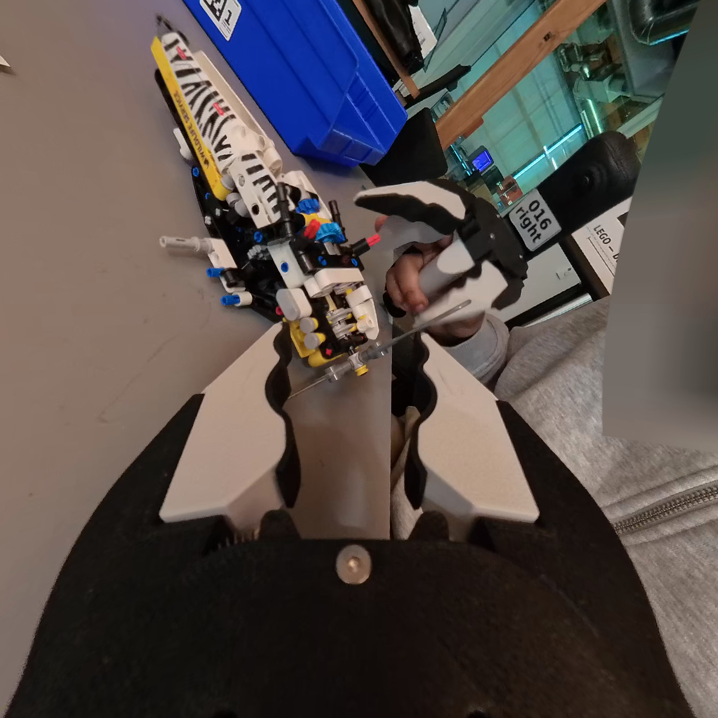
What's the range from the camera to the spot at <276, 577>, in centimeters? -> 4.8 cm.
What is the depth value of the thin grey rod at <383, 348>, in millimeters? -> 164 mm.
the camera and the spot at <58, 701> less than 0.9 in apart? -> No.
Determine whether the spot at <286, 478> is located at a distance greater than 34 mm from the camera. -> Yes.
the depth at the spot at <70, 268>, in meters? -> 0.117 m.
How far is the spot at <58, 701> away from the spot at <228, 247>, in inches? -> 6.7 in.
